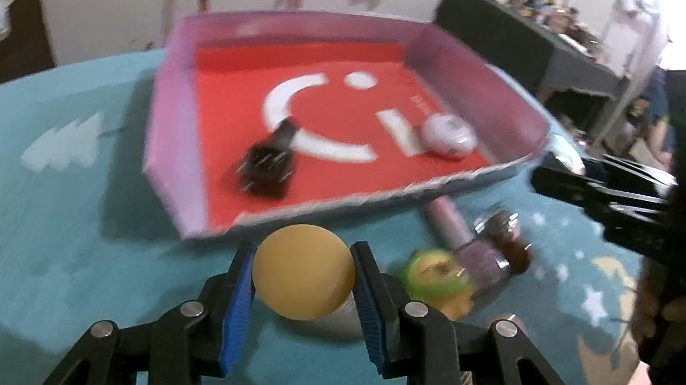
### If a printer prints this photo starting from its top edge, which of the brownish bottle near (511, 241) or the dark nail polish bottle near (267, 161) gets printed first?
the dark nail polish bottle

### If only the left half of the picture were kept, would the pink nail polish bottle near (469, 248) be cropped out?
yes

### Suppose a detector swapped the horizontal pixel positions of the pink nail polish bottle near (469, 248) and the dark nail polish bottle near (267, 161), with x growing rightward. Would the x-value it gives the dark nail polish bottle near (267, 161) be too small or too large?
too large

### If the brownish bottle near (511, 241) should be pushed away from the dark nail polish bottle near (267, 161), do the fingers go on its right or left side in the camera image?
left

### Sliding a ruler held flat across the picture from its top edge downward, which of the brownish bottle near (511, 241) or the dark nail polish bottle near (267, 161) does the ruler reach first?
the dark nail polish bottle

